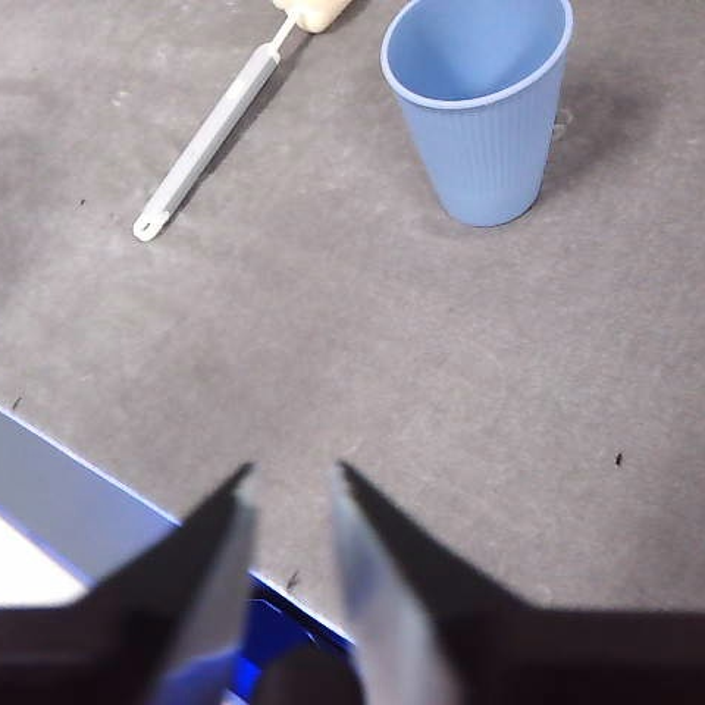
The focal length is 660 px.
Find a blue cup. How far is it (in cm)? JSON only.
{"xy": [472, 66], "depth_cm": 34.7}
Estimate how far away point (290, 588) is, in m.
0.322
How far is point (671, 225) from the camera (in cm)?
34.0
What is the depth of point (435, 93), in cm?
34.9
